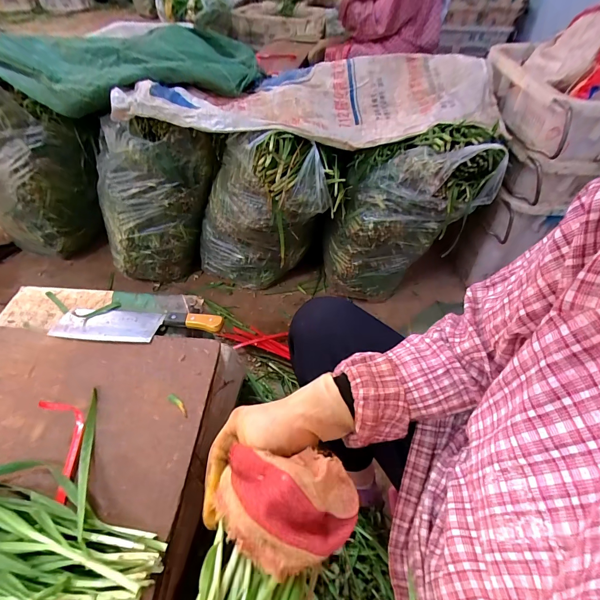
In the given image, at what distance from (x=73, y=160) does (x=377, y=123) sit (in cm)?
86.5

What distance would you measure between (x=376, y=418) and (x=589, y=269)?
21.8 centimetres

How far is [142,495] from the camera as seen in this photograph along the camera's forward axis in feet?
1.239

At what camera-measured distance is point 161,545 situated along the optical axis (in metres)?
0.333

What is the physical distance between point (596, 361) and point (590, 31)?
934 millimetres

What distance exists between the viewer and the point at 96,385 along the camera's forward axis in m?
0.467

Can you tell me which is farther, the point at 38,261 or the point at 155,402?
the point at 38,261

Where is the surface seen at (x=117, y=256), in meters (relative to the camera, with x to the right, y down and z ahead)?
(-0.559, -0.134, 0.998)

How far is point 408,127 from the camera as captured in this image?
0.756 meters

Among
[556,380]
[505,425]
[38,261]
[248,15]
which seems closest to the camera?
[556,380]

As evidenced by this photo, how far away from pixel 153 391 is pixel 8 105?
887 millimetres

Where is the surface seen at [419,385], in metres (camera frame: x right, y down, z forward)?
(0.125, 0.090, 0.342)

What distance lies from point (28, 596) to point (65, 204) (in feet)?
3.334

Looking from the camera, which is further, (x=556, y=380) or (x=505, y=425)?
(x=505, y=425)

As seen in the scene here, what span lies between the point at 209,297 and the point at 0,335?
56.5 cm

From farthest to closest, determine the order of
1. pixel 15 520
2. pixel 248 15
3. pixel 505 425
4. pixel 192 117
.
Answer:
pixel 248 15 → pixel 192 117 → pixel 15 520 → pixel 505 425

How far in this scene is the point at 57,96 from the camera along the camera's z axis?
0.728 m

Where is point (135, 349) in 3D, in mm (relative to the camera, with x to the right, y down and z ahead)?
(-253, 77, 500)

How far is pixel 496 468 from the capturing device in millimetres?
245

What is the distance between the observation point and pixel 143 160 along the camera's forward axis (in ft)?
2.645

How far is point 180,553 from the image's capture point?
1.555ft

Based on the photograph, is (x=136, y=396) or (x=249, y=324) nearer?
(x=136, y=396)

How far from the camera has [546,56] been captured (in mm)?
798
